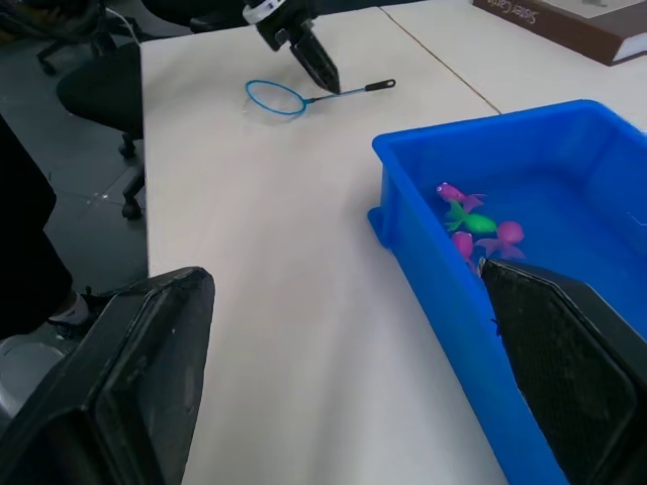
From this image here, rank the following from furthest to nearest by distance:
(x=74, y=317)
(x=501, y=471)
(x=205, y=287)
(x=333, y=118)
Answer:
(x=74, y=317)
(x=333, y=118)
(x=501, y=471)
(x=205, y=287)

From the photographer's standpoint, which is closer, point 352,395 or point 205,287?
point 205,287

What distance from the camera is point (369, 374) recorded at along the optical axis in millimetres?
254

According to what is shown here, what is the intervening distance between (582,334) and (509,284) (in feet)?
0.082

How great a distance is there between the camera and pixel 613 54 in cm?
51.6

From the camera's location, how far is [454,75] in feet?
1.697

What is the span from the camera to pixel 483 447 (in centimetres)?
22.0

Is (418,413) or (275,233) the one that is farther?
(275,233)

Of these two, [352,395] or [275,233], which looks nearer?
[352,395]

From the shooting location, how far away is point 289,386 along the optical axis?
9.89 inches

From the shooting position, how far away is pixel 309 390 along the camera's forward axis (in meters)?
0.249

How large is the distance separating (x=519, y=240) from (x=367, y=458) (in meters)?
0.187

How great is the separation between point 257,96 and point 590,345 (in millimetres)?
482

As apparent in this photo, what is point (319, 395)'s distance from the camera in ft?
0.810

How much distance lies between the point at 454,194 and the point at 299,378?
0.176 meters

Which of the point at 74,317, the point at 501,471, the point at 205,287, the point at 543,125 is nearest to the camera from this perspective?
the point at 205,287

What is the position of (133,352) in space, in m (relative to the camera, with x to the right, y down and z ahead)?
(-0.028, 0.016, 0.057)

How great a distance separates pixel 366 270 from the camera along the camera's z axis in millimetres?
306

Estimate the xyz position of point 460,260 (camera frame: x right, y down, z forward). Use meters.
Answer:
(0.072, 0.011, 0.209)

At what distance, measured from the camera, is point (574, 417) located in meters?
0.065

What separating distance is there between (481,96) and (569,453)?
0.488m

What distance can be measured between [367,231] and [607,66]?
0.457m

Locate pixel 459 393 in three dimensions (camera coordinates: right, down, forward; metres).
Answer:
(0.083, 0.095, 0.241)
